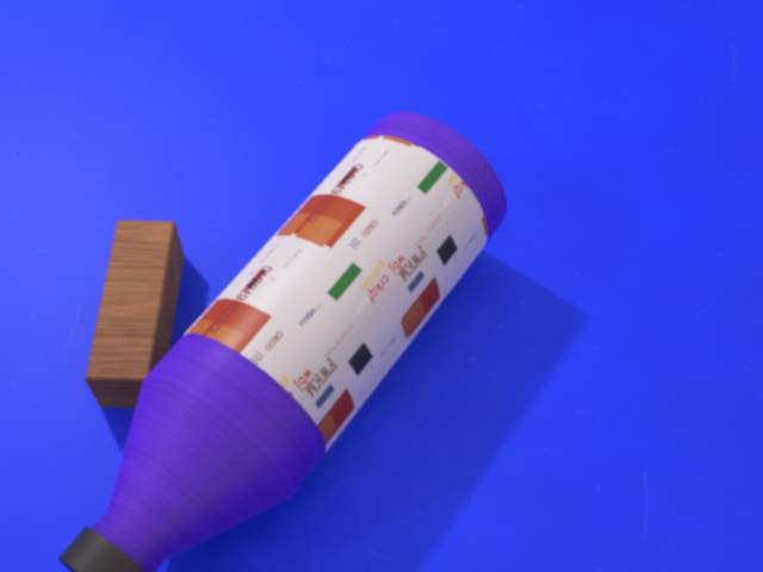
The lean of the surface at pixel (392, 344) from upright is 13°.
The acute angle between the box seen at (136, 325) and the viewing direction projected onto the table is 1°.
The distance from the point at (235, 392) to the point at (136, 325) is 7.7 cm.
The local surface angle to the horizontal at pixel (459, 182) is 34°.
